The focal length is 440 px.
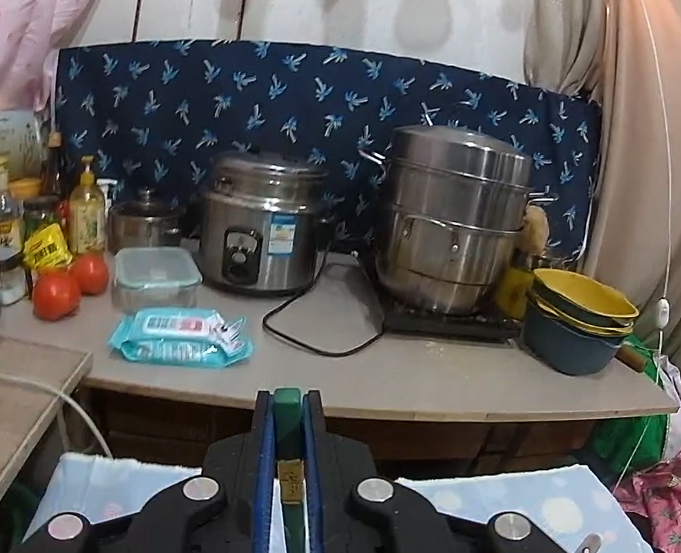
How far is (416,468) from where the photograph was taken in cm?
77.4

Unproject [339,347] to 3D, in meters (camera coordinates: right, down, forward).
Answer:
(-0.001, 0.115, 0.713)

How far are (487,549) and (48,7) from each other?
3.647ft

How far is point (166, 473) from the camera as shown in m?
0.41

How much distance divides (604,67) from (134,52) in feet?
3.99

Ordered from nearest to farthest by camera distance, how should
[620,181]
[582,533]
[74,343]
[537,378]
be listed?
[582,533]
[74,343]
[537,378]
[620,181]

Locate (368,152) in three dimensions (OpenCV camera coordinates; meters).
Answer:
(0.072, -0.297, 1.036)

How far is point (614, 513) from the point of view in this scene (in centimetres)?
44.4

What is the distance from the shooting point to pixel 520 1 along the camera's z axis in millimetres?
1046

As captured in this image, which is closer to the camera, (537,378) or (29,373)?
(29,373)

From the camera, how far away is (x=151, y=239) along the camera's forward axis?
0.90 meters

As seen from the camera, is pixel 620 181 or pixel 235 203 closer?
pixel 235 203

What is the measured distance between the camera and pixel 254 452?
88 millimetres

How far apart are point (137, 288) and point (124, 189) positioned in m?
0.51

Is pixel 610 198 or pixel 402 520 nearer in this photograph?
pixel 402 520

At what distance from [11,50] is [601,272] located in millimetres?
1544

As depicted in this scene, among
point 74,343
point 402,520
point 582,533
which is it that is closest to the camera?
point 402,520

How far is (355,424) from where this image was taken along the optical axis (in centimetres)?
65.3

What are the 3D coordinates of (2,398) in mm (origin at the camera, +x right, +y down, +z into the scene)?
(-381, 139, 381)

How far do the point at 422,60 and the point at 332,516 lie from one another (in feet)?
3.56

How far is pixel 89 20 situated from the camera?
91.7 cm

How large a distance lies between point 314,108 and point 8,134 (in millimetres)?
721

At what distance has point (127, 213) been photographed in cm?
89.7
